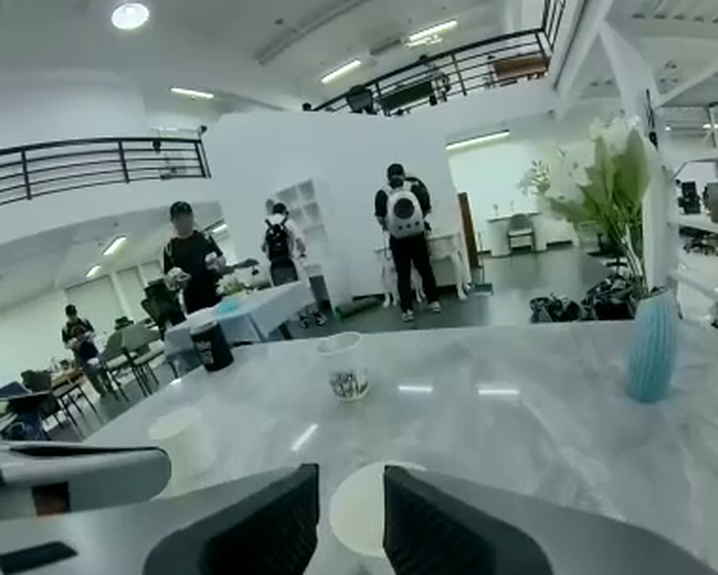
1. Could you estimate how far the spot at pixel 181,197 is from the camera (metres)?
4.329 metres.
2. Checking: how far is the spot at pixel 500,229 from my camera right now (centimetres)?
516.0 centimetres.
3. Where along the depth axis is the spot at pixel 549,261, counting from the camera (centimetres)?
409.9 centimetres.
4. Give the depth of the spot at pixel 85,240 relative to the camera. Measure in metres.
3.581 metres.
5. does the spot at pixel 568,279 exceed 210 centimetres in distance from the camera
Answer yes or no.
Yes.
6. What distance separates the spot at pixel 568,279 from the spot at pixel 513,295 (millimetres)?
824 millimetres.
